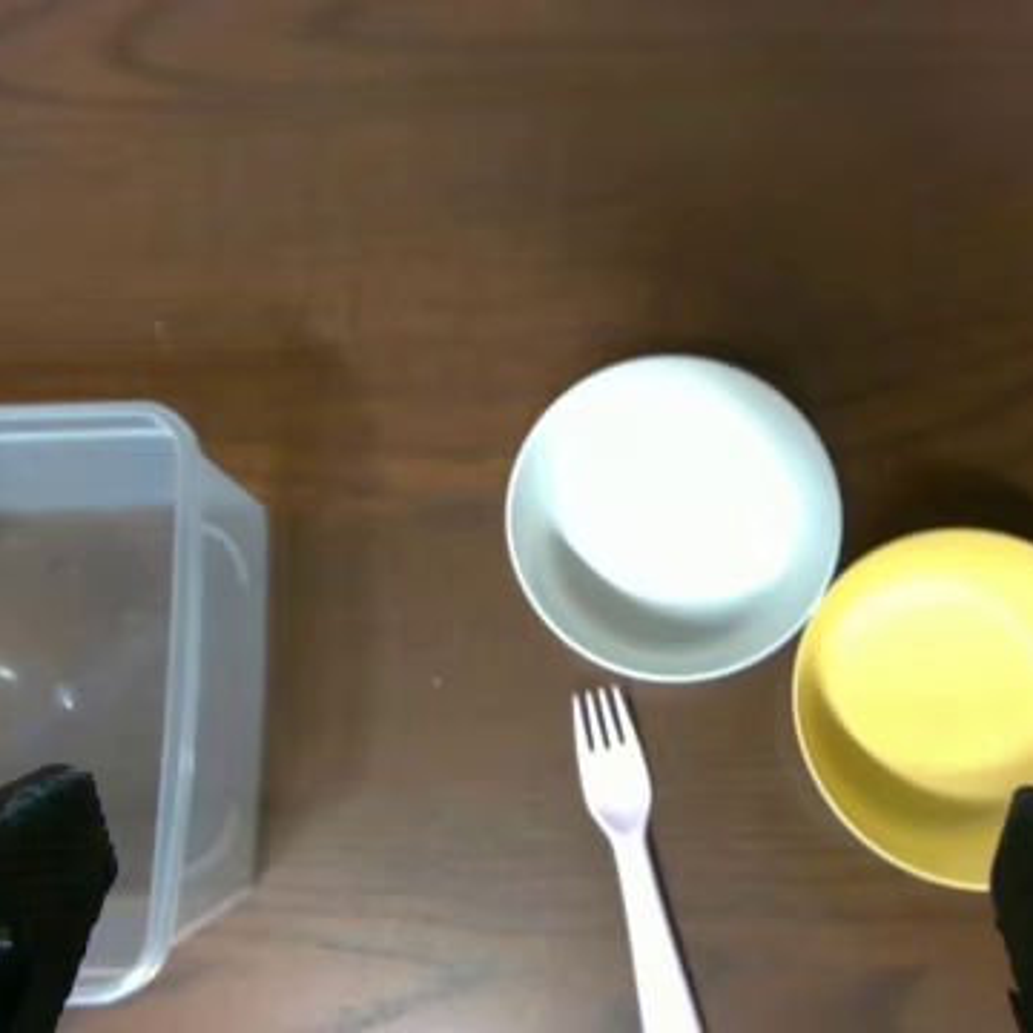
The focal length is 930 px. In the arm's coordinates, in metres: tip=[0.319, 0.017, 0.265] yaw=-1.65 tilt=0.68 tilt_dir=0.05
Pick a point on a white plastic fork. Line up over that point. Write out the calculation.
White plastic fork: pixel (612, 761)
Going straight down, the gripper lands at: (614, 775)
Gap right in the image: about -0.001 m
Gap up in the image: about 0.005 m
Image right, in the arm's axes = (cos(yaw), sin(yaw)) = (cos(-1.65), sin(-1.65)) = (-0.079, -0.997)
Image up, in the arm's axes = (-sin(yaw), cos(yaw)) = (0.997, -0.079)
Move = gap right * image right + gap up * image up = -0.001 * (-0.079, -0.997) + 0.005 * (0.997, -0.079) = (0.005, 0.001) m
Goal = tip + move = (0.319, 0.017) + (0.005, 0.001) = (0.324, 0.018) m
Distance to move = sqrt(0.005^2 + 0.001^2) = 0.005 m
Already lined up (within 0.02 m)? 0.005 < 0.02, so yes
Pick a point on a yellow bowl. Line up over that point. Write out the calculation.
Yellow bowl: pixel (977, 690)
Going straight down, the gripper lands at: (614, 775)
Gap right in the image: about 0.138 m
Gap up in the image: about 0.032 m
Image right, in the arm's axes = (cos(yaw), sin(yaw)) = (cos(-1.65), sin(-1.65)) = (-0.079, -0.997)
Image up, in the arm's axes = (-sin(yaw), cos(yaw)) = (0.997, -0.079)
Move = gap right * image right + gap up * image up = 0.138 * (-0.079, -0.997) + 0.032 * (0.997, -0.079) = (0.021, -0.140) m
Goal = tip + move = (0.319, 0.017) + (0.021, -0.140) = (0.340, -0.123) m
Distance to move = sqrt(0.021^2 + (-0.140)^2) = 0.142 m
Already lined up (within 0.02 m)? 0.142 >= 0.02, so no
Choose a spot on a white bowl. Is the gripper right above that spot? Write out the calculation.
White bowl: pixel (675, 526)
Going straight down, the gripper lands at: (614, 775)
Gap right in the image: about 0.025 m
Gap up in the image: about 0.097 m
Image right, in the arm's axes = (cos(yaw), sin(yaw)) = (cos(-1.65), sin(-1.65)) = (-0.079, -0.997)
Image up, in the arm's axes = (-sin(yaw), cos(yaw)) = (0.997, -0.079)
Move = gap right * image right + gap up * image up = 0.025 * (-0.079, -0.997) + 0.097 * (0.997, -0.079) = (0.095, -0.033) m
Goal = tip + move = (0.319, 0.017) + (0.095, -0.033) = (0.414, -0.016) m
Distance to move = sqrt(0.095^2 + (-0.033)^2) = 0.101 m
Lined up (within 0.02 m)? 0.101 >= 0.02, so no
